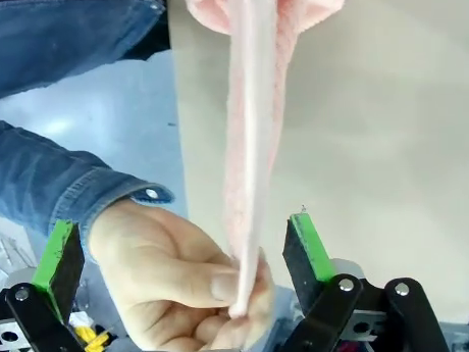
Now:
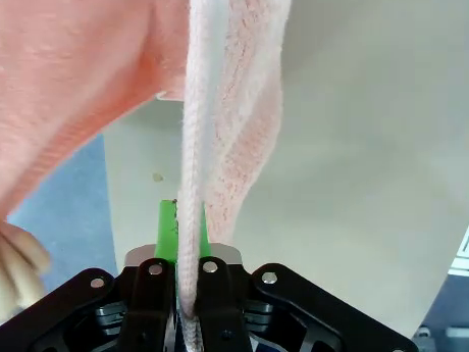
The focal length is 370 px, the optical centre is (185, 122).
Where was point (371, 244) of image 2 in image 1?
[434, 220]
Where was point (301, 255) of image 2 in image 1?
[367, 232]
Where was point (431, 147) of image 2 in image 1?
out of view
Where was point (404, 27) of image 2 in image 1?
[453, 4]
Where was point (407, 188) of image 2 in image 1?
[466, 163]
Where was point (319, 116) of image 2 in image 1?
[380, 95]
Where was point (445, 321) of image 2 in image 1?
out of view
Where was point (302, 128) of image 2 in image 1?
[364, 106]
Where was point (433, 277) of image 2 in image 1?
out of view
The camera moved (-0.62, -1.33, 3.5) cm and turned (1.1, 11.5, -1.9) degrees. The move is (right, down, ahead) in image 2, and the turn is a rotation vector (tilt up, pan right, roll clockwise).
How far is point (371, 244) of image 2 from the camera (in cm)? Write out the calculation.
In image 1: (434, 220)
Lens distortion: too large to triangulate
Estimated depth ~ 48.6 cm
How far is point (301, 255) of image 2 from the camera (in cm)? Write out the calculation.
In image 1: (367, 232)
Lens distortion: too large to triangulate
Estimated depth ~ 53.9 cm
